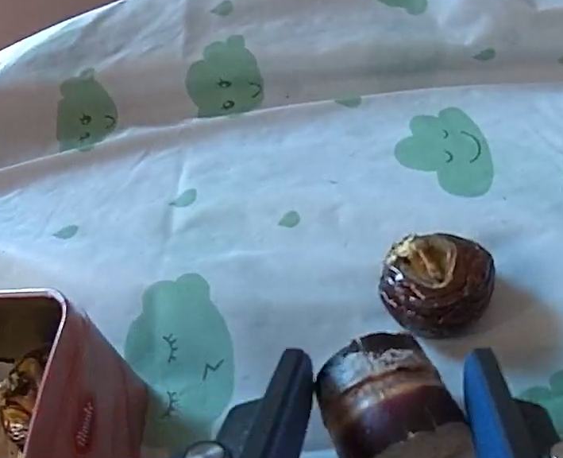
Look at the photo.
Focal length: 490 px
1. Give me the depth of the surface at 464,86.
Somewhere near 25.0cm.
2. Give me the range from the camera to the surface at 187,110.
Roughly 27.3cm from the viewpoint.
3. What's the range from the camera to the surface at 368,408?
About 10.5cm from the camera.
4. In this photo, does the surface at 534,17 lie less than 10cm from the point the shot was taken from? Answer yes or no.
no
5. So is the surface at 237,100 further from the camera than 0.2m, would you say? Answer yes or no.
yes
